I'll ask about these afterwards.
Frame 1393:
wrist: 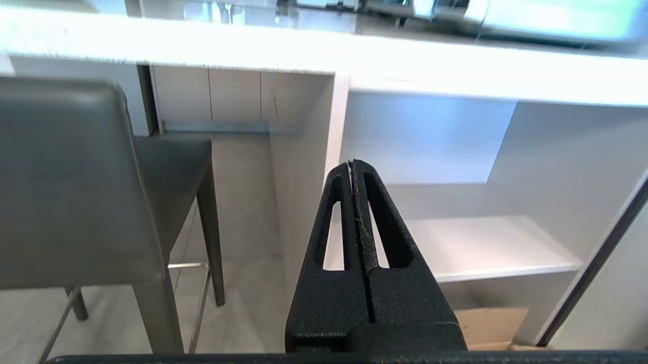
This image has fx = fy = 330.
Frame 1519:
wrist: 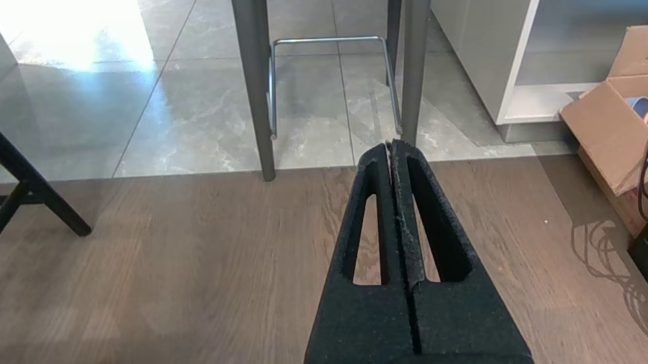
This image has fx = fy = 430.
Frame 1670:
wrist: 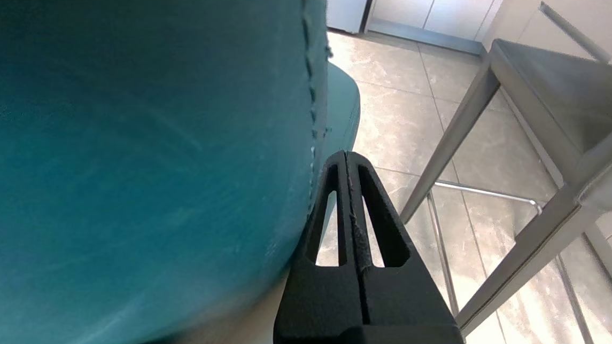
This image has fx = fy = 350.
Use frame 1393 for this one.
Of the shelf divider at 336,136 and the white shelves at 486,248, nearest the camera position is the shelf divider.
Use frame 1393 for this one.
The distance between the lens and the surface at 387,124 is 82.1 cm.
